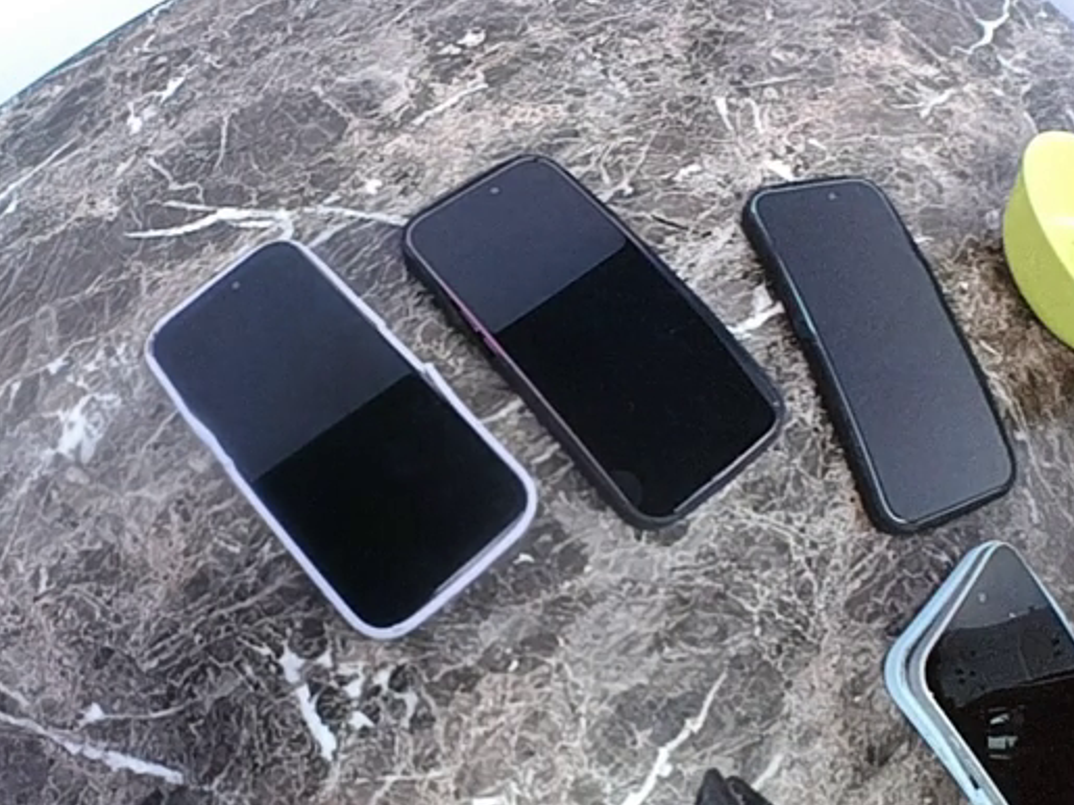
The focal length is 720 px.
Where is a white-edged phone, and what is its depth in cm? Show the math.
Pixel: (370, 468)
Edges: (253, 503), (421, 363)
Size in pixels = √((421 - 253)² + (503 - 363)²) = 219 px
Physical size ≈ 7.5 cm
Depth = focal length × physical size / size in pixels = 720 × 7.5 / 219 = 24.7 cm
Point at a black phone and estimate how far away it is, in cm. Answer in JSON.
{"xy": [655, 403], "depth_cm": 23.8}
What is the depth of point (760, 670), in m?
0.214
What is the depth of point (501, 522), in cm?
22.9
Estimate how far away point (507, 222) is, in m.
0.266
